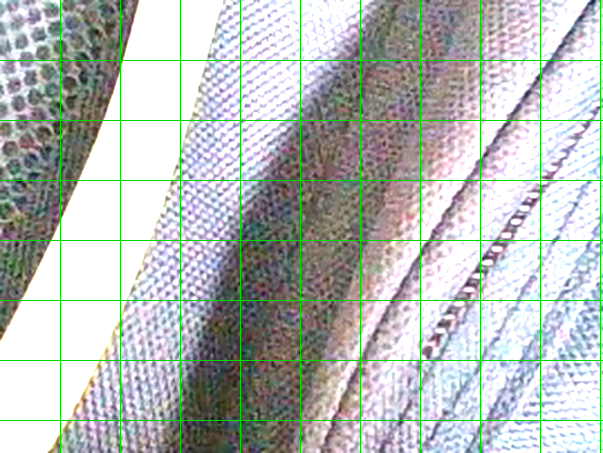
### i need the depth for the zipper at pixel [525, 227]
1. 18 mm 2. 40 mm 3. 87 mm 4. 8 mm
3

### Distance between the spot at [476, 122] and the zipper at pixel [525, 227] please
12 mm

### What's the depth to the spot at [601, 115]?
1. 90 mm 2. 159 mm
1

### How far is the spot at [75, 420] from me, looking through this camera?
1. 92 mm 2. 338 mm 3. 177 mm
1

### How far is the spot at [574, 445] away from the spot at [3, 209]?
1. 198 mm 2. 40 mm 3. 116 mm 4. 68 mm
4

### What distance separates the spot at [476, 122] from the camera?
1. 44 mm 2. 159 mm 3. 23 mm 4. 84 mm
4

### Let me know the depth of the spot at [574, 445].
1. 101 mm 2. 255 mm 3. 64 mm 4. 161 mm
1

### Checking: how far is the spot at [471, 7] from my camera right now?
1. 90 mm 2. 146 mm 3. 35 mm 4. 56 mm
1

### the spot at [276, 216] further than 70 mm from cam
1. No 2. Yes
2

